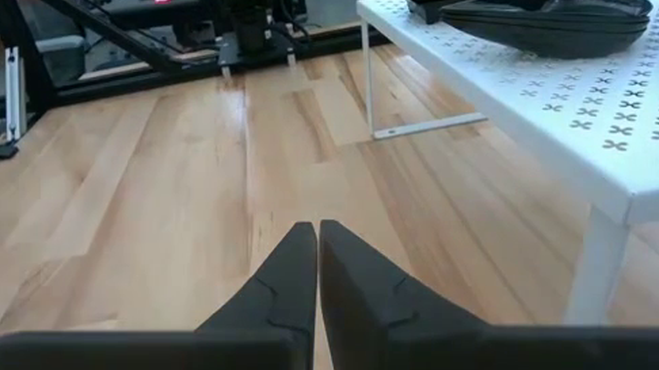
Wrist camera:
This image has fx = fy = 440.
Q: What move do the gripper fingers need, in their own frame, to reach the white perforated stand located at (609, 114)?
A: Right 11.2 cm, up 1.7 cm and forward 6.0 cm
